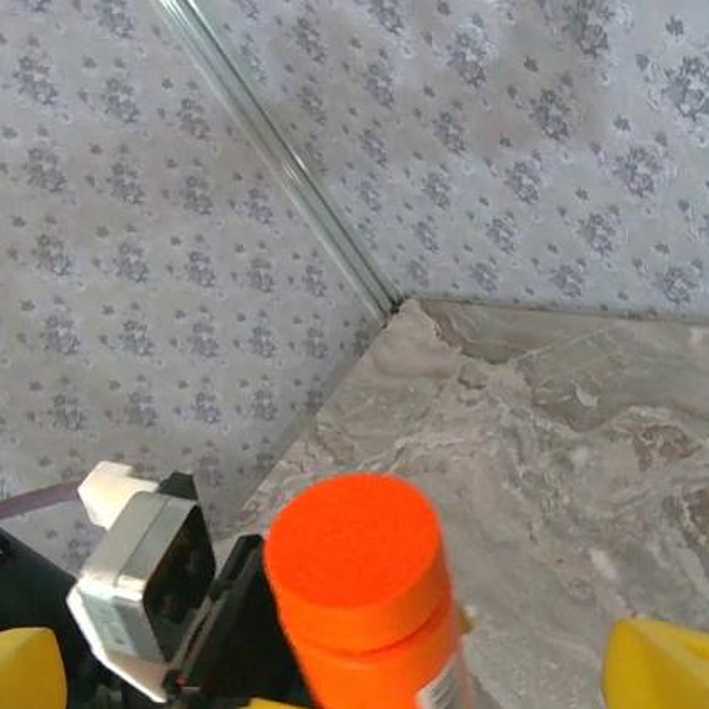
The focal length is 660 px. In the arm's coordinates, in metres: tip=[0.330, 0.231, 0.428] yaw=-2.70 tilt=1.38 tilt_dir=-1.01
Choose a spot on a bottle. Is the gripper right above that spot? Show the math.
Bottle: pixel (367, 615)
Where the gripper would land: below the image
Gap right in the image: about -0.023 m
Gap up in the image: about 0.047 m
Image right, in the arm's axes = (cos(yaw), sin(yaw)) = (cos(-2.70), sin(-2.70)) = (-0.904, -0.427)
Image up, in the arm's axes = (-sin(yaw), cos(yaw)) = (0.427, -0.904)
Move = gap right * image right + gap up * image up = -0.023 * (-0.904, -0.427) + 0.047 * (0.427, -0.904) = (0.041, -0.033) m
Target = tip + move = (0.330, 0.231) + (0.041, -0.033) = (0.371, 0.198) m
Length of the move = sqrt(0.041^2 + (-0.033)^2) = 0.053 m
Lined up (within 0.02 m)? 0.053 >= 0.02, so no
